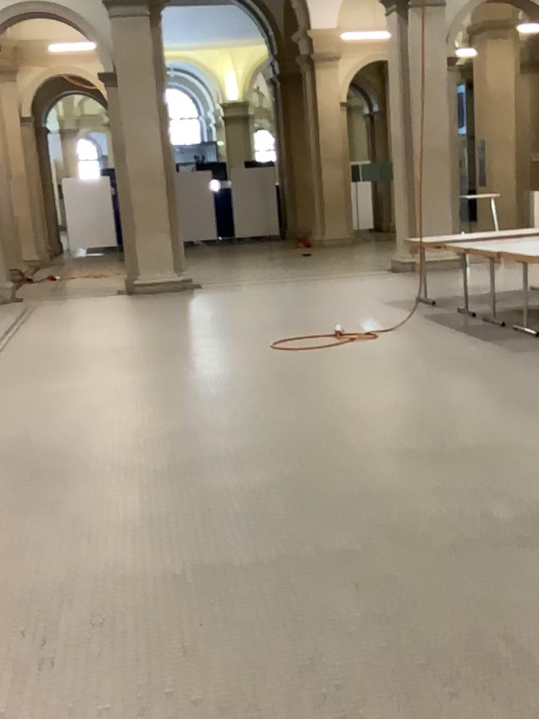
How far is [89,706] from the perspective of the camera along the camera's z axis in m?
3.16

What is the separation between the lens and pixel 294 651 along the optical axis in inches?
134

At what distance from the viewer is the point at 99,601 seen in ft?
13.1

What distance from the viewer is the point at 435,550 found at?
420cm
